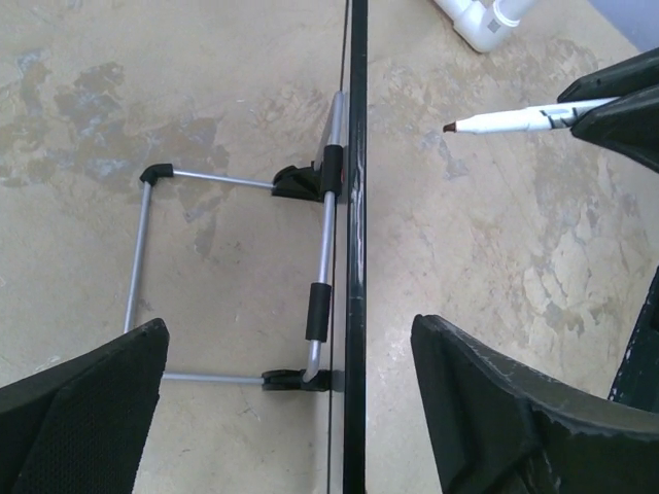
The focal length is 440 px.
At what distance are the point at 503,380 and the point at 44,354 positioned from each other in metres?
0.293

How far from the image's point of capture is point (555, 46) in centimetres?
52.9

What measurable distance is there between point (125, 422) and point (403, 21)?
468mm

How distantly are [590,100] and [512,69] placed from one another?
352mm

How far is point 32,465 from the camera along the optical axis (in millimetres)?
70

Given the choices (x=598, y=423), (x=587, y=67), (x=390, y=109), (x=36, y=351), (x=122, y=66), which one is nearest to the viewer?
(x=598, y=423)

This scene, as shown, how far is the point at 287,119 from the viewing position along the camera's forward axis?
15.13 inches

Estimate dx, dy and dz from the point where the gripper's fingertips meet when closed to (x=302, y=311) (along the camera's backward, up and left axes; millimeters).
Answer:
(-196, -24, 11)

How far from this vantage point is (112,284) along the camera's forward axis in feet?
0.997

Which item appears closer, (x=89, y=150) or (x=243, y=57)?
(x=89, y=150)

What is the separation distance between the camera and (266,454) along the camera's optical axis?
1.008 ft

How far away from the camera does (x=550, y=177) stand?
1.533 feet

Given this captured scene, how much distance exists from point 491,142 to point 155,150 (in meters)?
0.322

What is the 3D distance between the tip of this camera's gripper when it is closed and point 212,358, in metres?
0.188

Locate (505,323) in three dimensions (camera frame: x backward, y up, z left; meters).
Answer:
(-0.400, -0.069, -0.158)

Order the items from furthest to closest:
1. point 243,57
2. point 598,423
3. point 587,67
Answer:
point 587,67, point 243,57, point 598,423

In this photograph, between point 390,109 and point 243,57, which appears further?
point 390,109

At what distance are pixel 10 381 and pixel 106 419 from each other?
0.237 meters

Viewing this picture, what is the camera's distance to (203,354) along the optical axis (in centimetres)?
31.1

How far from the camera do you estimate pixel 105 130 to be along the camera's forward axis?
1.085 ft

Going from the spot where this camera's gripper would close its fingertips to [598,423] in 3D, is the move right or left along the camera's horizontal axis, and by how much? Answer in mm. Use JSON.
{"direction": "right", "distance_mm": 49}

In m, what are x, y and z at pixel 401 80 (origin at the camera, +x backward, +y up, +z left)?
(-0.437, 0.164, -0.070)

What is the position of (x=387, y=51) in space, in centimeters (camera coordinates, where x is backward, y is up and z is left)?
(-44.1, 19.4, -5.8)

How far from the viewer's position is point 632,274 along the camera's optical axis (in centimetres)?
46.8

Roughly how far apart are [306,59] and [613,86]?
287 millimetres

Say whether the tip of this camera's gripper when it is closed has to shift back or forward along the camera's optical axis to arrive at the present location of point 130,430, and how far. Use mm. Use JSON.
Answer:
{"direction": "back", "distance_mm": 41}

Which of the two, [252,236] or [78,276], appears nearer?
[78,276]
